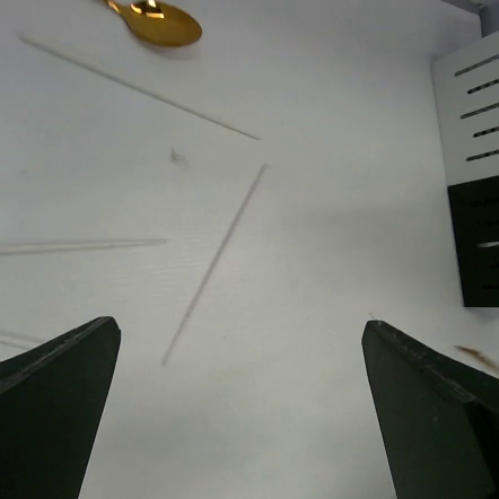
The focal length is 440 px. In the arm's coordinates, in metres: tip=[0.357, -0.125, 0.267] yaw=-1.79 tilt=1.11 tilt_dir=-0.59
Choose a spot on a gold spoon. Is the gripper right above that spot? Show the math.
Gold spoon: at (157, 23)
Where the gripper would land: (65, 323)
Gap right in the image ≈ 0.057 m
Gap up in the image ≈ 0.266 m
Image right, in the arm's axes = (cos(yaw), sin(yaw)) = (cos(-1.79), sin(-1.79)) = (-0.217, -0.976)
Image up, in the arm's axes = (-sin(yaw), cos(yaw)) = (0.976, -0.217)
Move = gap right × image right + gap up × image up = 0.057 × (-0.217, -0.976) + 0.266 × (0.976, -0.217) = (0.247, -0.113) m
Target = tip + move = (0.357, -0.125) + (0.247, -0.113) = (0.604, -0.238) m
Distance to move = √(0.247² + (-0.113)²) = 0.272 m
Lined up (within 0.02 m)? 0.272 ≥ 0.02, so no
